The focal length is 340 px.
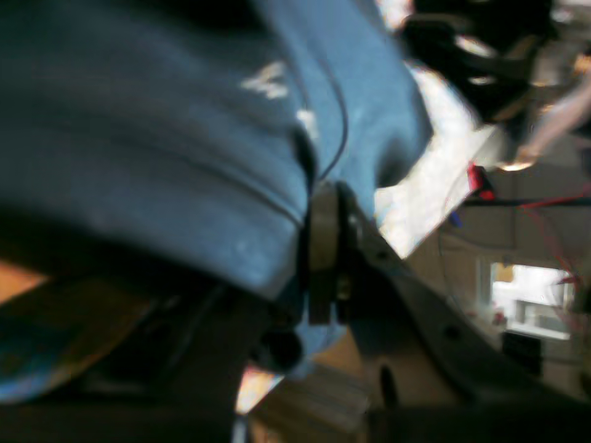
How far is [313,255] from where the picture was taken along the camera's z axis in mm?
98

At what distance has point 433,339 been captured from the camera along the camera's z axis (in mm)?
61

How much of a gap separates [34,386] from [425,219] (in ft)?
1.352

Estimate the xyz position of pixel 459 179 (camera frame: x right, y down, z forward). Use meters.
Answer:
(0.292, -0.074, 0.580)

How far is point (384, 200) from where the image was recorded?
0.329 metres

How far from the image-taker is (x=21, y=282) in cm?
10.8

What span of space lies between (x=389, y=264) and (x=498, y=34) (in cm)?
21.0

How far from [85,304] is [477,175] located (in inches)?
28.58

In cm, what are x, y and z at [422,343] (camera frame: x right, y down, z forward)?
(2.4, 2.3, 6.1)

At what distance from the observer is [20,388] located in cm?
11.1

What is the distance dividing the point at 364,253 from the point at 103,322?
0.101 metres

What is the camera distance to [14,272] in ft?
0.348

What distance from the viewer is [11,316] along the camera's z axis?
4.27 inches

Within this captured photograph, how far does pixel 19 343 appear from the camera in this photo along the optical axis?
11.0 centimetres

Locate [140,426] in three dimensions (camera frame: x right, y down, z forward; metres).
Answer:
(-0.018, 0.024, 0.039)

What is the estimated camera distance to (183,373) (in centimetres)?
5.8

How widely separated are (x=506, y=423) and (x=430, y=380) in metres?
0.020

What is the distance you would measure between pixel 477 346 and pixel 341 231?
0.049 m
